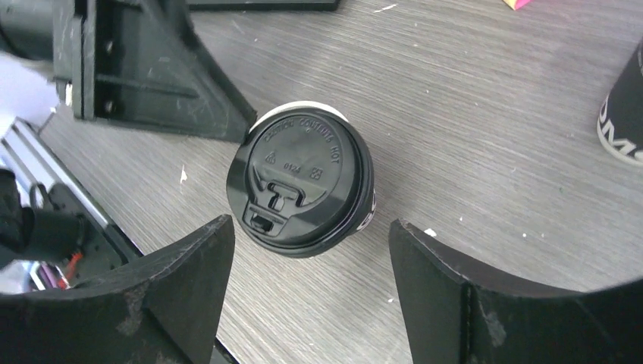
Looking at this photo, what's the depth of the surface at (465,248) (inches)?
Roughly 10.0 inches.

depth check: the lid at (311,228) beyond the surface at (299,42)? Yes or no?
No.

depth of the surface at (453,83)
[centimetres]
29.6 centimetres.

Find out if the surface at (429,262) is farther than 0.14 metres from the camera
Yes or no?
No.

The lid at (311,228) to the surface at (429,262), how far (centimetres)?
The distance is about 8.2 centimetres.

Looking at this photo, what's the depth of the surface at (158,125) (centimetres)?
Maybe 18.0 centimetres.

